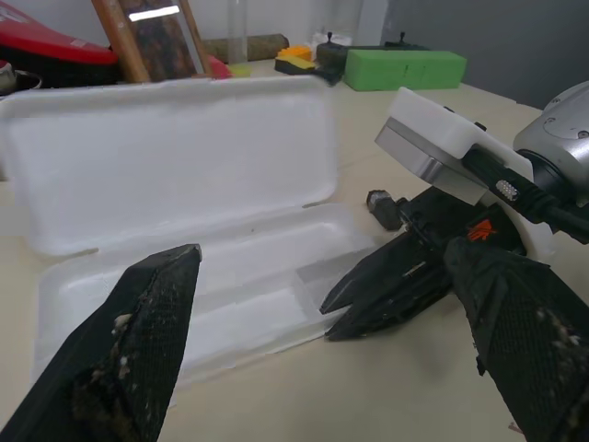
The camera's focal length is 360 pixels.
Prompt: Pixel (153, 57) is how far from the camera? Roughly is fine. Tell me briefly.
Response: Estimated at 47 centimeters.

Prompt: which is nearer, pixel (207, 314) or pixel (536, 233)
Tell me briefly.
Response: Should be pixel (536, 233).

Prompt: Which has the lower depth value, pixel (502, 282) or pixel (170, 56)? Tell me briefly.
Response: Pixel (502, 282), by the look of it.

